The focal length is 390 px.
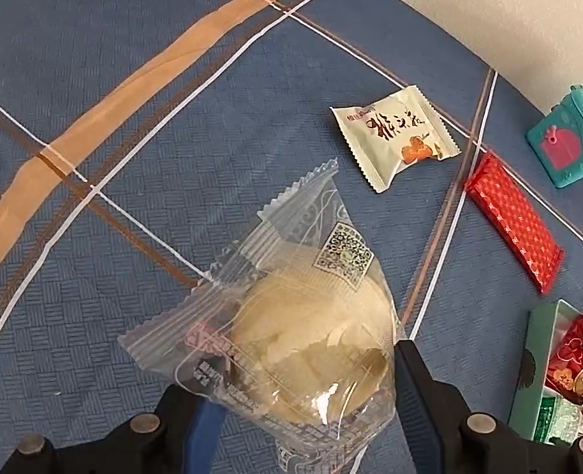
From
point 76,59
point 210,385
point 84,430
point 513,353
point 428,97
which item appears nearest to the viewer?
point 210,385

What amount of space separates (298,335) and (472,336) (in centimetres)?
18.6

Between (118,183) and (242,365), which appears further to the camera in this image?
(118,183)

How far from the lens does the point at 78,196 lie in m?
0.192

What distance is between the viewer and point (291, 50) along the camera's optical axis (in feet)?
0.930

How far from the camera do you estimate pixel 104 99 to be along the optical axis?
0.219m

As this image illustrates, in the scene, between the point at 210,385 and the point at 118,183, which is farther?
the point at 118,183

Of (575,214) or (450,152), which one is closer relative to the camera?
(450,152)

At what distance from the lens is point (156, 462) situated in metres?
0.069

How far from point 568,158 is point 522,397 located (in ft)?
0.797

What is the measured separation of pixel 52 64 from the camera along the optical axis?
216 mm

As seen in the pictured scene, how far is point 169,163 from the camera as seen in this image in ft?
0.714

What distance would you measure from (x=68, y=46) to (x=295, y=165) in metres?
0.190

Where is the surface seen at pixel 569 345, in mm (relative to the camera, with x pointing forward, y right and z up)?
(242, 217, -84)

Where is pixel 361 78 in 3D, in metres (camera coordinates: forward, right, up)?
(0.294, 0.055, 0.128)

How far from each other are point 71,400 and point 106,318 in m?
0.046

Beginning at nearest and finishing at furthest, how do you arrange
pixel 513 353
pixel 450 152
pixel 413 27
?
pixel 513 353, pixel 450 152, pixel 413 27

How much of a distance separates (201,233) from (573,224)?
0.351 m

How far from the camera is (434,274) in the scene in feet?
0.807

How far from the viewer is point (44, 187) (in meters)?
0.188

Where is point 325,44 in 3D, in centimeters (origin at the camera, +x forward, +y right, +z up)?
(29.9, 2.7, 16.0)

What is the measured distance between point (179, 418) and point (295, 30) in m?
0.304

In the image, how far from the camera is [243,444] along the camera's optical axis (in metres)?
0.174
